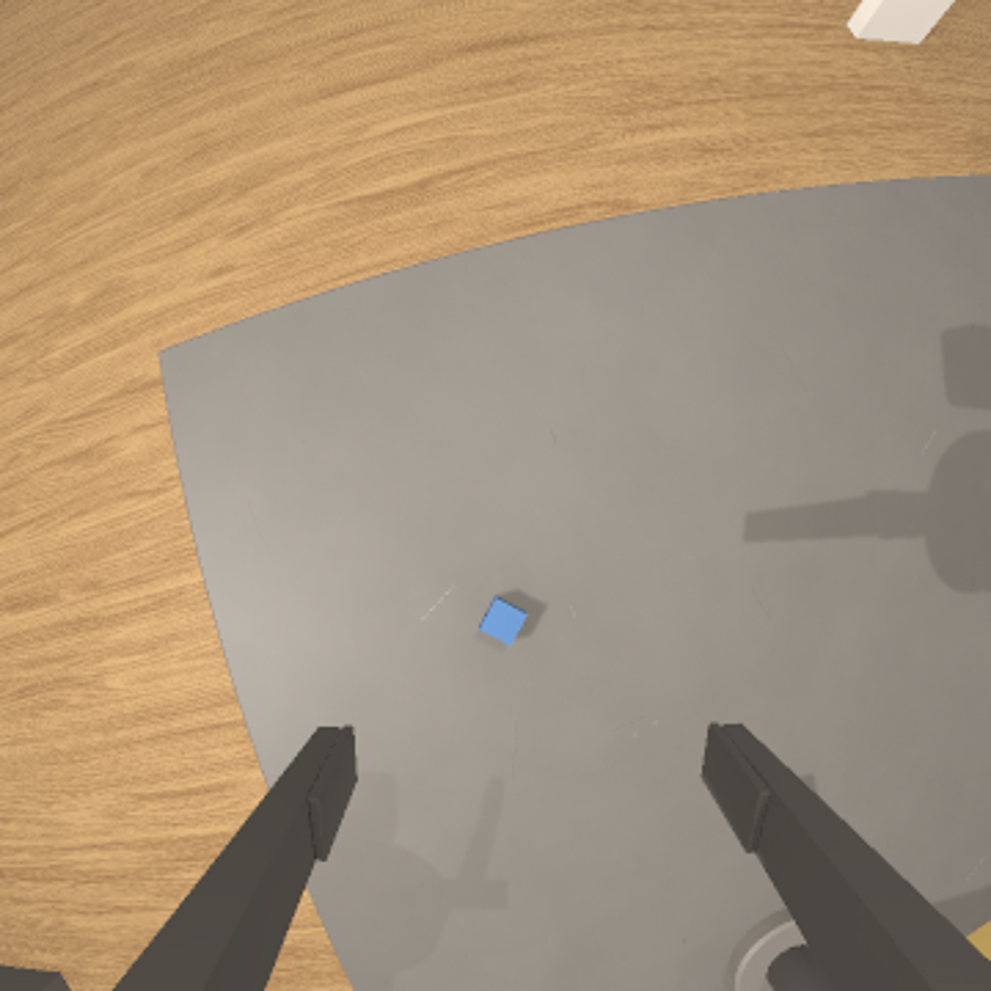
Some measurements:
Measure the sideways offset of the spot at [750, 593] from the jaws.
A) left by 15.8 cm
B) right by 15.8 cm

B

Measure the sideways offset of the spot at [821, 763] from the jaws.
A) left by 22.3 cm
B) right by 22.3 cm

B

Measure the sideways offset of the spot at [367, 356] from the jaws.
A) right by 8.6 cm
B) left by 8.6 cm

B

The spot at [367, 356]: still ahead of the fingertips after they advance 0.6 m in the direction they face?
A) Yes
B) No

B

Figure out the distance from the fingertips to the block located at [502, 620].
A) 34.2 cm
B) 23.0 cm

B

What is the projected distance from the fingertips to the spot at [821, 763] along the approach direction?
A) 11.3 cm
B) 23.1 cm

B

